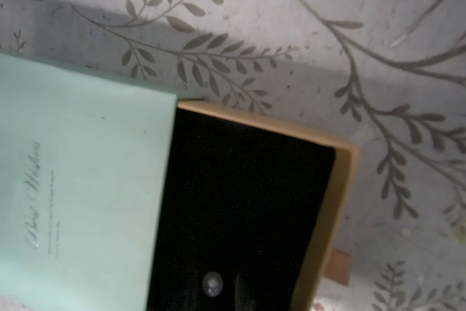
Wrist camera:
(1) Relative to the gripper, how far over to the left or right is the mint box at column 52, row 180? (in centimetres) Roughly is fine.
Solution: left by 6 cm
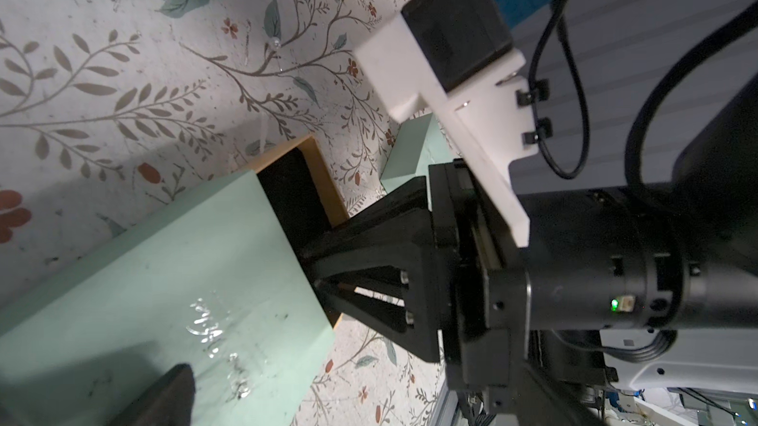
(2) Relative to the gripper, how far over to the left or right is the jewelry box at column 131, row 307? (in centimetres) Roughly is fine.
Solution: left by 6 cm
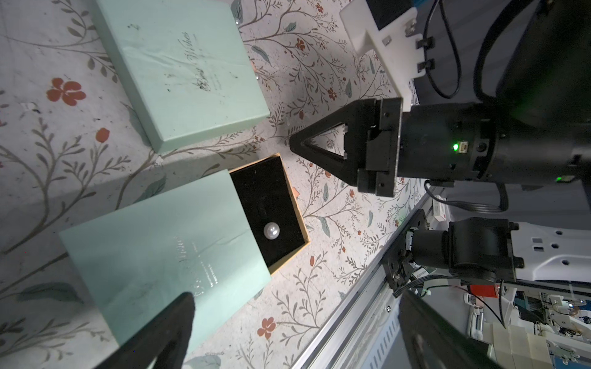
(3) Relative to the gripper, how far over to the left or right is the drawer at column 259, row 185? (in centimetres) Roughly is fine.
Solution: left by 3 cm
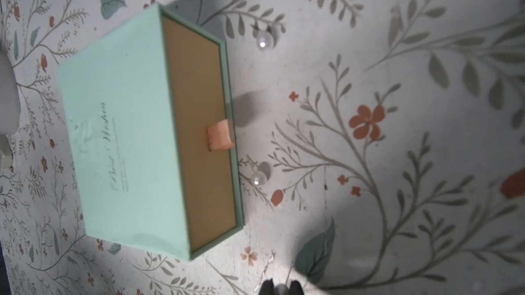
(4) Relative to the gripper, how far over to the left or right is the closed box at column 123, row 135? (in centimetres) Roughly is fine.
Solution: left by 7 cm
